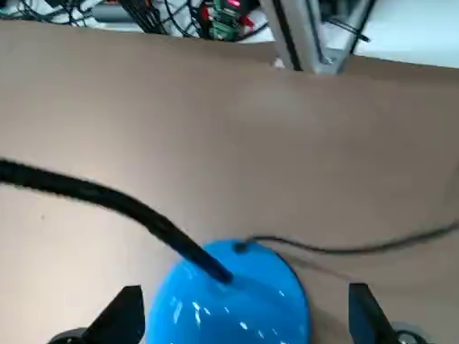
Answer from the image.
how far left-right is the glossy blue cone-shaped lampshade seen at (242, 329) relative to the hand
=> left: 1.1 centimeters
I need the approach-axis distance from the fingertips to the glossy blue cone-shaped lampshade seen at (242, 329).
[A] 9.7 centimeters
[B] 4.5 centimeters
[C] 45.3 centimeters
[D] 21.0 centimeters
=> A
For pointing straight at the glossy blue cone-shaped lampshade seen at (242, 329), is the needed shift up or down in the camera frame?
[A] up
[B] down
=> B
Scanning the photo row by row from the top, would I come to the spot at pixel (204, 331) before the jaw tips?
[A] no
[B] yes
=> A
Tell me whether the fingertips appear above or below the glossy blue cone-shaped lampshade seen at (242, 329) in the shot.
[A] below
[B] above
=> B
